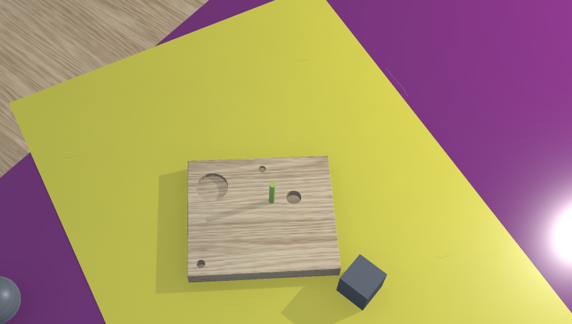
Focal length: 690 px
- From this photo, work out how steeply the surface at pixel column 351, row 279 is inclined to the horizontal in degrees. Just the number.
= 0
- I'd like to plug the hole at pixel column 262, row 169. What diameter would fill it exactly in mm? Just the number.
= 7
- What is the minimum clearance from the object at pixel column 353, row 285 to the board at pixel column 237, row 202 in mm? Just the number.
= 6
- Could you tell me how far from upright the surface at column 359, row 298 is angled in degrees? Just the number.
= 1
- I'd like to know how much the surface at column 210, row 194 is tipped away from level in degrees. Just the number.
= 0
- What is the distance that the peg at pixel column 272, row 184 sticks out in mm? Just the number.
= 31
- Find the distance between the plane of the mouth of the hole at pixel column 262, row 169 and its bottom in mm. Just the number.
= 4
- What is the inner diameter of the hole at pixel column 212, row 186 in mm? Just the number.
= 29
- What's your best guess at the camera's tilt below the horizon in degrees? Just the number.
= 59
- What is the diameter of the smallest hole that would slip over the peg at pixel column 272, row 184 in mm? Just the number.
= 5
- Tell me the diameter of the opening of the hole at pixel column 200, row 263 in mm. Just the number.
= 7
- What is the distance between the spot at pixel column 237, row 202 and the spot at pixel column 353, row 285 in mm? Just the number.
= 130
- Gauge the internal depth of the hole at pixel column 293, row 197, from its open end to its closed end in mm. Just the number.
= 9
